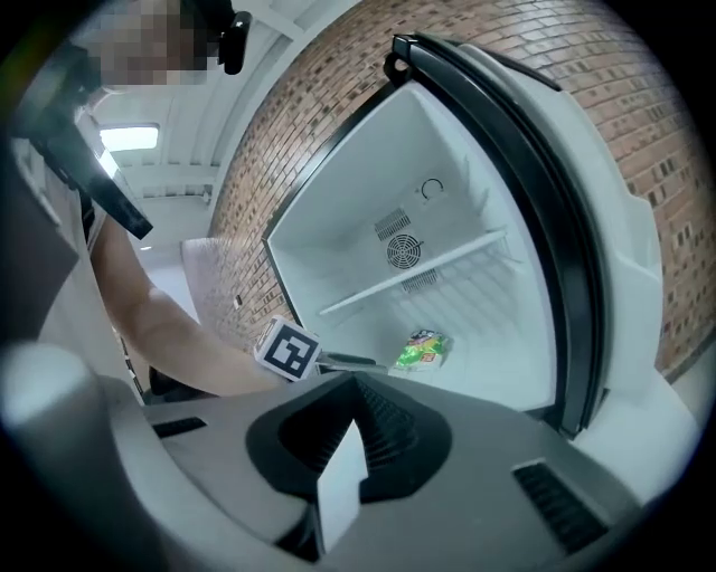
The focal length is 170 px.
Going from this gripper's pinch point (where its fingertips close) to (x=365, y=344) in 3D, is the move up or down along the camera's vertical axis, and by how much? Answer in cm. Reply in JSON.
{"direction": "down", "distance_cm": 9.3}

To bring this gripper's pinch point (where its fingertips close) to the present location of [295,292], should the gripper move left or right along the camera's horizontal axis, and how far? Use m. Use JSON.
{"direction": "left", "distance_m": 0.118}

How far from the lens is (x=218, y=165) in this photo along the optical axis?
113.7 cm

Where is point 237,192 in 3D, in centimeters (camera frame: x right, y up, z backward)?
(-86.5, 68.9, -98.8)

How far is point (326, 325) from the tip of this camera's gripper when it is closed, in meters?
0.260

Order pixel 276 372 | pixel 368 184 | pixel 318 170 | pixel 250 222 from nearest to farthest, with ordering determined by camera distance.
pixel 276 372 → pixel 318 170 → pixel 368 184 → pixel 250 222

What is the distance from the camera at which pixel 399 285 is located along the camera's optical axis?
0.397 meters

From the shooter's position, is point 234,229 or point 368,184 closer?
point 368,184

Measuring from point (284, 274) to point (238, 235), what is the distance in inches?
43.92

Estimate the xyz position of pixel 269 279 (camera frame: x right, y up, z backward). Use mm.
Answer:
(-540, 45, -974)

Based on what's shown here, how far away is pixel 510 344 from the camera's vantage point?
0.265 metres

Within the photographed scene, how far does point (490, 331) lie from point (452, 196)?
279 millimetres

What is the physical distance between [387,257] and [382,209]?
0.365 feet

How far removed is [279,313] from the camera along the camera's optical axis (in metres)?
1.006

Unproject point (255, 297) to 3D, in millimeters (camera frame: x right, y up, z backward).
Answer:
(-747, -79, -1143)

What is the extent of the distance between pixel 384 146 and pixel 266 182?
0.876 meters

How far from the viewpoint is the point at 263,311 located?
1.124 meters

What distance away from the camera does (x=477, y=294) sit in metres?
0.295

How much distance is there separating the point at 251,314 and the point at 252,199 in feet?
2.941

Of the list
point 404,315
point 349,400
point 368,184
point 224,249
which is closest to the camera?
point 349,400

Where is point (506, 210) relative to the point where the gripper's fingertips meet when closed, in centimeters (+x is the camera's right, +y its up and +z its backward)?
(13.9, 12.1, -0.7)

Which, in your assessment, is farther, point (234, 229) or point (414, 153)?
point (234, 229)

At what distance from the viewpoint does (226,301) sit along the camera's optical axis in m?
1.604

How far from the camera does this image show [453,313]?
33.2cm

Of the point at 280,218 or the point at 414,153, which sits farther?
the point at 280,218

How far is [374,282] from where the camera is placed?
1.376 ft

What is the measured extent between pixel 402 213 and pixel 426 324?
0.257 meters
